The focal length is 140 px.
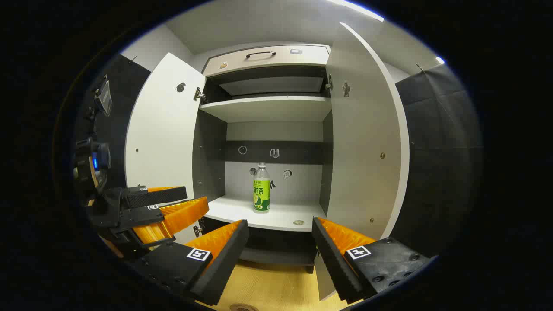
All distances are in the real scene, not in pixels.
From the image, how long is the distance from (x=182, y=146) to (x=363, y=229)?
0.520 meters

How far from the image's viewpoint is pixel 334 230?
105 millimetres

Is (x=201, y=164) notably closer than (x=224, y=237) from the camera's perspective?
No

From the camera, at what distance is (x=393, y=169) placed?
0.113 metres

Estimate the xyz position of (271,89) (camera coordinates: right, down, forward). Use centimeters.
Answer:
(-3.3, -38.8, 59.9)

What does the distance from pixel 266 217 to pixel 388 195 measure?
15.86 inches

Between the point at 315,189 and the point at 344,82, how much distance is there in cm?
49.4

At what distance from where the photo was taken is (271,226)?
0.375 m

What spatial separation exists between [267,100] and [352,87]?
0.281 meters

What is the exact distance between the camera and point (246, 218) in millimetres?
413

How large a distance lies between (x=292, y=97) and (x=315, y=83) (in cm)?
22.7

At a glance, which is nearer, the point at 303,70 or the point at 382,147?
the point at 382,147

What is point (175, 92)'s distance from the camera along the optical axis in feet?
0.967

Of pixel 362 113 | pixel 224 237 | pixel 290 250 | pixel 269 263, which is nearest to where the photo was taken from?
pixel 224 237

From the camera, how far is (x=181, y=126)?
14.11 inches

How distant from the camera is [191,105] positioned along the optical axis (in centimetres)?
38.6

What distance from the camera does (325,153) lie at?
51.8cm

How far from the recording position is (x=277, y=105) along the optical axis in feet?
1.455

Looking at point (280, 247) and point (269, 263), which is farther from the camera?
point (280, 247)

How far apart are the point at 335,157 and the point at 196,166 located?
18.25 inches

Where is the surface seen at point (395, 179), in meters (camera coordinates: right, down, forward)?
(0.126, 0.024, 0.107)

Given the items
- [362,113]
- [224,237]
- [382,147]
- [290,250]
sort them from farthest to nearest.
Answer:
[290,250], [362,113], [382,147], [224,237]

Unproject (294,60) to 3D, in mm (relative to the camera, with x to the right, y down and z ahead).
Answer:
(58, -397, 370)
